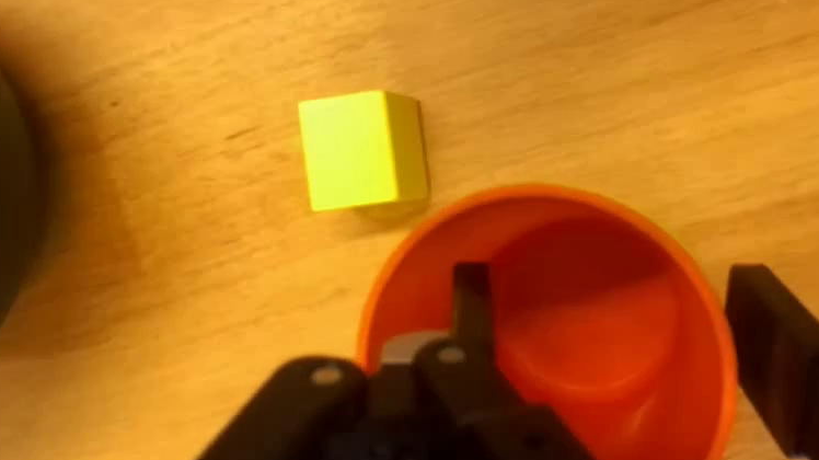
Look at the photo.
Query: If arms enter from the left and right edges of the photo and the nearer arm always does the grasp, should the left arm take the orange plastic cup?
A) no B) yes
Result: A)
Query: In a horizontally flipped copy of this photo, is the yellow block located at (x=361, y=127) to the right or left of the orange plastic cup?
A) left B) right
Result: B)
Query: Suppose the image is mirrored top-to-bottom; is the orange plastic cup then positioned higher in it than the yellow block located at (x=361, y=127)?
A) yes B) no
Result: A)
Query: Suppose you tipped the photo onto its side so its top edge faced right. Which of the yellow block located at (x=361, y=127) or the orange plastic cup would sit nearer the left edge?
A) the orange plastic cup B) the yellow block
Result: A)
